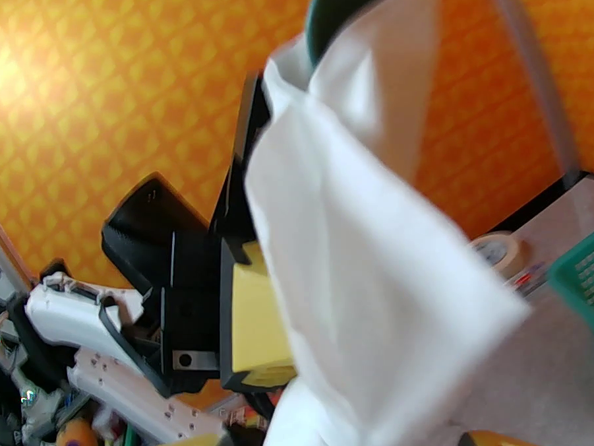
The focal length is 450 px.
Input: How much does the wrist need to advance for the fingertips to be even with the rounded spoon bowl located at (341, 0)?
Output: About 5.9 centimetres along the axis.
